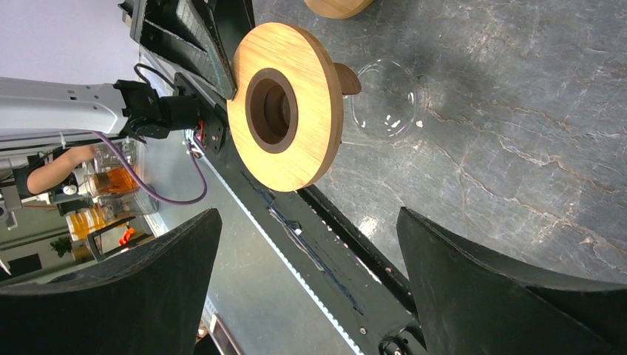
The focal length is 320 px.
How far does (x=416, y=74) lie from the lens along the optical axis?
0.978ft

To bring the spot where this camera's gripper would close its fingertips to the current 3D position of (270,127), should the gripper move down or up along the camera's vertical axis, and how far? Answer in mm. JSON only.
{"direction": "up", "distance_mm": 58}

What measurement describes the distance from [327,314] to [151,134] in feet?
1.323

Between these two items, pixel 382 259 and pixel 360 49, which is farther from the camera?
pixel 382 259

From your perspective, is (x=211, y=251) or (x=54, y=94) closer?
(x=211, y=251)

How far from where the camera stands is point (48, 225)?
189.87 inches

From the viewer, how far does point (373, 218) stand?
0.372 metres

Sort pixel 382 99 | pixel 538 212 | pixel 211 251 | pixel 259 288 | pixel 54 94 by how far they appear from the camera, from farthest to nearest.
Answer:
pixel 259 288
pixel 54 94
pixel 382 99
pixel 538 212
pixel 211 251

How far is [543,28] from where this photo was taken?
0.226 meters

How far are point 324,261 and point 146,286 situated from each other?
37.8cm

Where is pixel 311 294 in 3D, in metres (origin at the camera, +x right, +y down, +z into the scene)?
(-0.001, 0.176, 0.480)

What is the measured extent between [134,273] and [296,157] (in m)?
0.153

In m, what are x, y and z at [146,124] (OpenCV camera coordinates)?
(-0.265, -0.085, 0.505)

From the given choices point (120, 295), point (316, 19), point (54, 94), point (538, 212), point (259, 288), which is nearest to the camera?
point (120, 295)

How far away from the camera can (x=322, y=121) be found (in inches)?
7.81

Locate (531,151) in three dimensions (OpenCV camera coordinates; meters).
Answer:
(0.171, -0.021, 0.246)

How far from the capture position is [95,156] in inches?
36.03

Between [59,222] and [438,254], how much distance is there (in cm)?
628.2

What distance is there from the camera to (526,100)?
0.241 m

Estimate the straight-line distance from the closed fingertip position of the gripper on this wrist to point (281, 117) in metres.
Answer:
0.127

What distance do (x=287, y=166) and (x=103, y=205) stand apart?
0.865m

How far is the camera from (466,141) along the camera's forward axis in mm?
279

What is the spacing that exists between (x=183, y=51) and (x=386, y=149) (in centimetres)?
21.3

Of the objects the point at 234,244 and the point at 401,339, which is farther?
the point at 234,244

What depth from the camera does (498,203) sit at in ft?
0.889

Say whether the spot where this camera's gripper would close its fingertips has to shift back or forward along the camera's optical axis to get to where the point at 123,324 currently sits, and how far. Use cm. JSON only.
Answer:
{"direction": "back", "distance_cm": 7.7}

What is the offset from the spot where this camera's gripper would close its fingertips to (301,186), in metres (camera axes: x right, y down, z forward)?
(-0.006, -0.012, 0.077)
